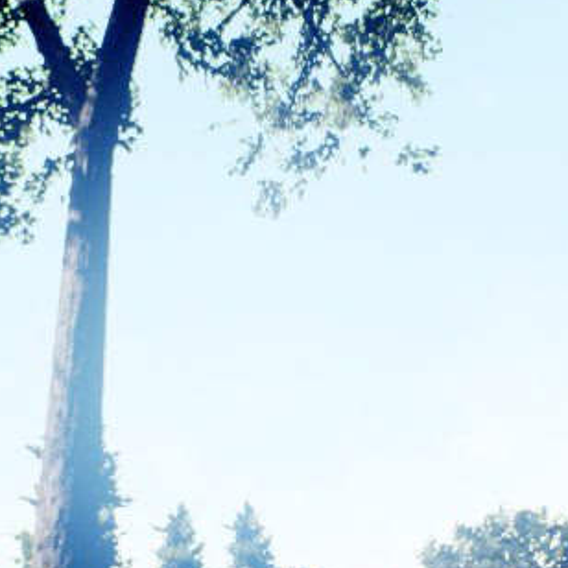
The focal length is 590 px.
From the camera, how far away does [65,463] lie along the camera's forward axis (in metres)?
5.44

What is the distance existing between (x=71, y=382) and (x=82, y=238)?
1778mm

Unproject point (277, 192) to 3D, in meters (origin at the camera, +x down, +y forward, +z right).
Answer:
(-2.00, 14.69, -0.15)

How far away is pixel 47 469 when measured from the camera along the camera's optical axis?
5.44 metres

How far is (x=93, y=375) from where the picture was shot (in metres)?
6.08

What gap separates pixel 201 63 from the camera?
30.4ft

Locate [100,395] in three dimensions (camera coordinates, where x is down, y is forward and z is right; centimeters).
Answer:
(121, 609, -192)

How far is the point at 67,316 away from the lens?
20.9 ft

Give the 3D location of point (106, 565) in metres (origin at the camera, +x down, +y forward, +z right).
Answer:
(11.70, 22.81, -7.38)

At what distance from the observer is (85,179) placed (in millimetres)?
7376

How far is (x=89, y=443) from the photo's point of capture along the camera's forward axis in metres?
5.68

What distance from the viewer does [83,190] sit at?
729 cm

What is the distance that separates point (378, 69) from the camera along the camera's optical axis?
12.5 m

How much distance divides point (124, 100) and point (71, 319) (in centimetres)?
333
